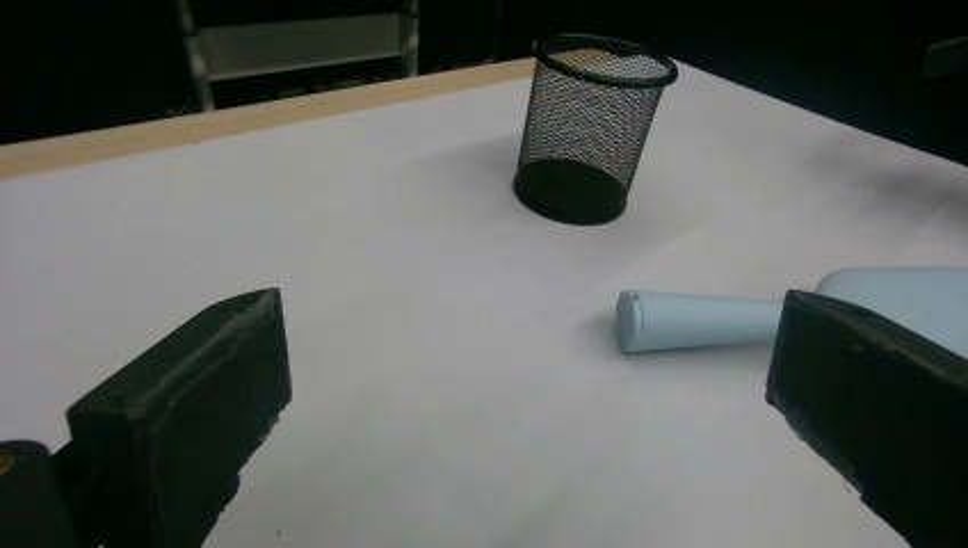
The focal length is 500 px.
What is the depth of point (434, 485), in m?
0.189
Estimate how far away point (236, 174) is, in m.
0.333
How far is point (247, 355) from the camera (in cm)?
7.5
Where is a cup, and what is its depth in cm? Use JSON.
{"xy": [599, 83], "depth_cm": 27.2}
